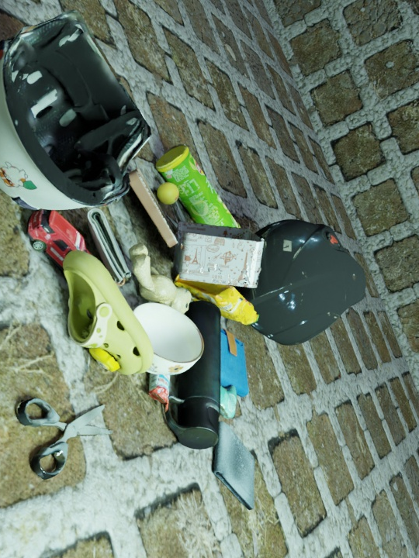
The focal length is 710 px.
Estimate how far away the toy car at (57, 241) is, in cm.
92.8
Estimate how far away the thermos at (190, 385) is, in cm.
109.8
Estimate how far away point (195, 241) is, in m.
1.10
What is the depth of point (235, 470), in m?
1.14
